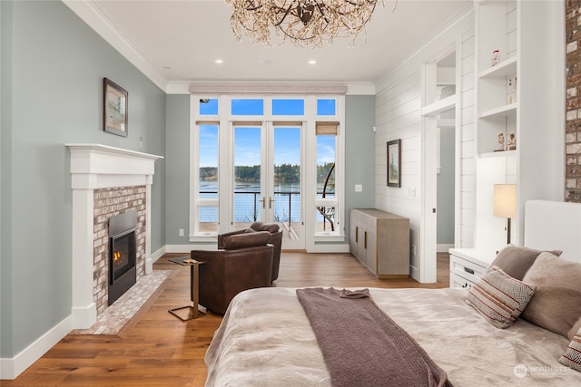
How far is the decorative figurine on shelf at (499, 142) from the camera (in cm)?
297.3
